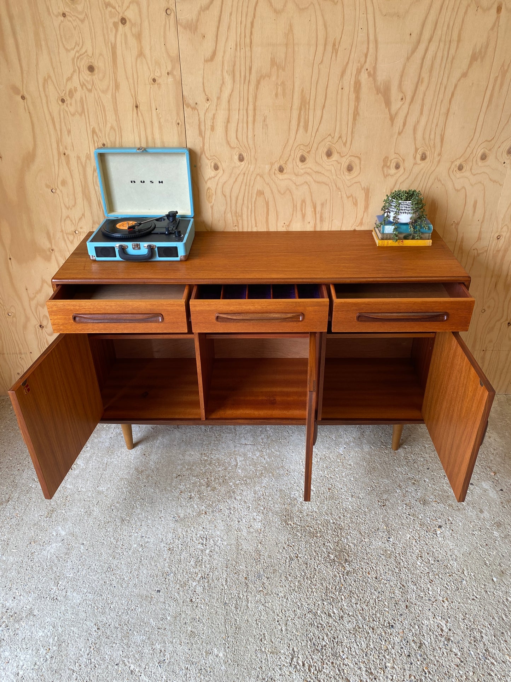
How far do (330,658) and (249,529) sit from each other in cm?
44

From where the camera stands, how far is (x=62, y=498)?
66.6 inches

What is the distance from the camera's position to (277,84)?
155cm

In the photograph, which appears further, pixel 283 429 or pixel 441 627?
pixel 283 429

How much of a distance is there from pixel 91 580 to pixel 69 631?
147 millimetres

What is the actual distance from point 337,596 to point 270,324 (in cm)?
82

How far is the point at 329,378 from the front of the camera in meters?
1.91

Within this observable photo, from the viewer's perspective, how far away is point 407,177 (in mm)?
1692

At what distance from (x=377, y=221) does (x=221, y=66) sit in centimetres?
75

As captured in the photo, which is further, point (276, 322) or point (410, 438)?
point (410, 438)

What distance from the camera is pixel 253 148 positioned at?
1.66 m

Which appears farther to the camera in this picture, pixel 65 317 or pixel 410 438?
pixel 410 438

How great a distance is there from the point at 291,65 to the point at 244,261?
64 centimetres

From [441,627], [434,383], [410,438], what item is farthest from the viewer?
[410,438]

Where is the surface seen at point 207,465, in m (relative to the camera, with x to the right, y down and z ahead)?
(-0.19, 0.48, 1.81)

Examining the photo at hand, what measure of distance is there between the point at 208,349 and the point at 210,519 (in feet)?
2.00

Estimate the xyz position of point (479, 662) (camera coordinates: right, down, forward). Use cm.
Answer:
(58, 83, 122)

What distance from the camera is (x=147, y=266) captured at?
1.54 m

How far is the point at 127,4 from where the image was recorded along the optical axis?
1.45 metres

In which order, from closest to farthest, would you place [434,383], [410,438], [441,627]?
[441,627]
[434,383]
[410,438]

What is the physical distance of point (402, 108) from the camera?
158 centimetres

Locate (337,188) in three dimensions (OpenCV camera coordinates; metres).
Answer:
(0.30, -0.55, 1.72)

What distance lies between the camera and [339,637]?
128cm
